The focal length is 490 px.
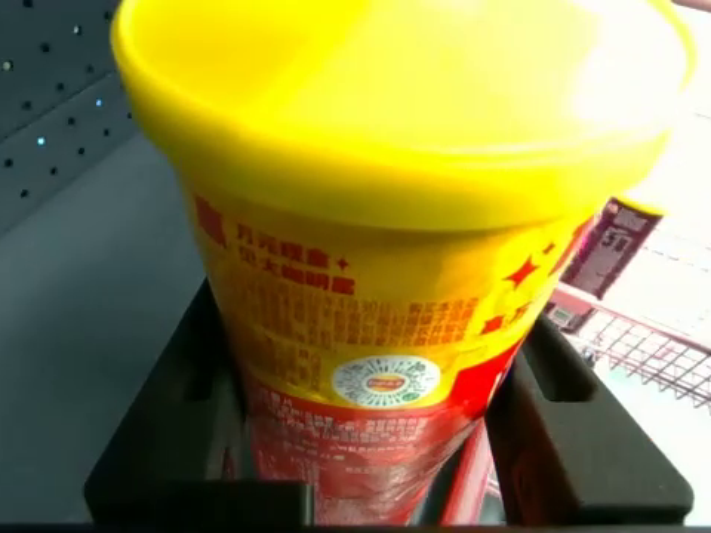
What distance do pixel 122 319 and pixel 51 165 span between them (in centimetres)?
12.8

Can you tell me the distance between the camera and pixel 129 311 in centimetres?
25.5

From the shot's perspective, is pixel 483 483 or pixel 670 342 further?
pixel 670 342

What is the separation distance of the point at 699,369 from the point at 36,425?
69.4 centimetres

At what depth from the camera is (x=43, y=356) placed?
0.23 m

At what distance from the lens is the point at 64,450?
203 mm

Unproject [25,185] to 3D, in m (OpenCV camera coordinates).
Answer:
(-0.206, -0.050, 0.288)

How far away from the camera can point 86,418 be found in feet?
0.70

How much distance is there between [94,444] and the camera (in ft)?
0.68

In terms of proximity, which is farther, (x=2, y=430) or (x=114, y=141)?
(x=114, y=141)

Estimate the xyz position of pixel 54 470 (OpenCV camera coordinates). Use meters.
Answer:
(-0.131, 0.089, 0.198)

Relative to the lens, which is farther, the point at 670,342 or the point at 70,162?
the point at 670,342

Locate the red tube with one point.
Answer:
(366, 339)

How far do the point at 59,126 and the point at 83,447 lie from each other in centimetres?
20.6

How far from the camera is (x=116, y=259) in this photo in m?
0.28

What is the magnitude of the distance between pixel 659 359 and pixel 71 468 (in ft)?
2.12

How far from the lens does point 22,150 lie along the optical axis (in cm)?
27.8

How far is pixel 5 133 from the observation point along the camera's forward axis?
0.27 m
